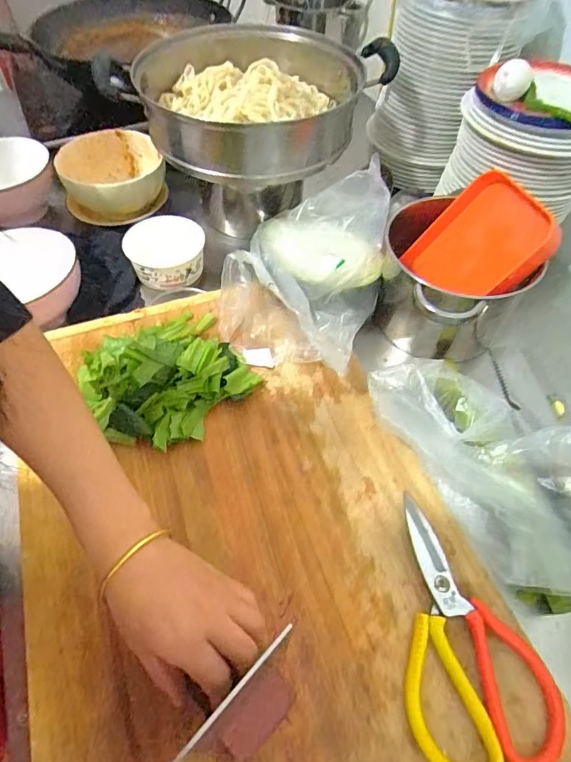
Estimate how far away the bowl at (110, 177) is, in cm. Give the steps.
Endpoints: (53, 166), (166, 166)
Real size ≈ 17.3 cm
Size in pixels = 166 - 53 = 113 px
Focal length ≈ 460 px
Depth = focal length · real size / size in pixels = 460 · 17.3 / 113 = 70.4 cm
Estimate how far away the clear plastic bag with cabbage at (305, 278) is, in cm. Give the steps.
Endpoints: (341, 179), (341, 375)
Real size ≈ 23.5 cm
Size in pixels = 375 - 179 = 196 px
Depth = focal length · real size / size in pixels = 460 · 23.5 / 196 = 55.2 cm
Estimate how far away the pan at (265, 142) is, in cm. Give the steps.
Endpoints: (91, 72), (397, 72)
Real size ≈ 41.4 cm
Size in pixels = 397 - 91 = 306 px
Depth = focal length · real size / size in pixels = 460 · 41.4 / 306 = 62.2 cm
